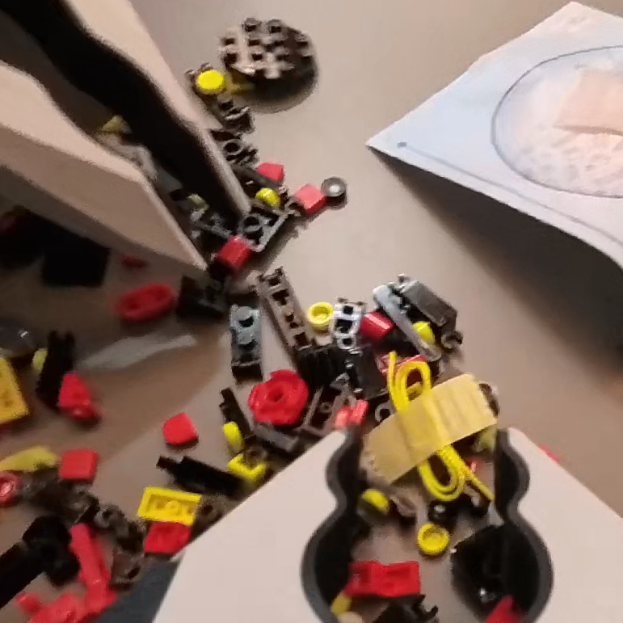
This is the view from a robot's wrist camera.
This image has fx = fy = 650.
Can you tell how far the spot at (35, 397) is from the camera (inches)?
It's about 7.6 inches away.
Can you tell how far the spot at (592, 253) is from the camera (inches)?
It's about 7.8 inches away.
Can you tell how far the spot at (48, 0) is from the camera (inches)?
It's about 7.4 inches away.
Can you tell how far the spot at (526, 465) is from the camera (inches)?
It's about 4.3 inches away.
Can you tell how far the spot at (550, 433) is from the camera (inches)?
It's about 6.5 inches away.
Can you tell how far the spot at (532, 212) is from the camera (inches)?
It's about 7.2 inches away.
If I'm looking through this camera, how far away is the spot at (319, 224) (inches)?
That's 8.5 inches.
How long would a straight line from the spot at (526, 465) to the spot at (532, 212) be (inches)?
Close to 3.7 inches.
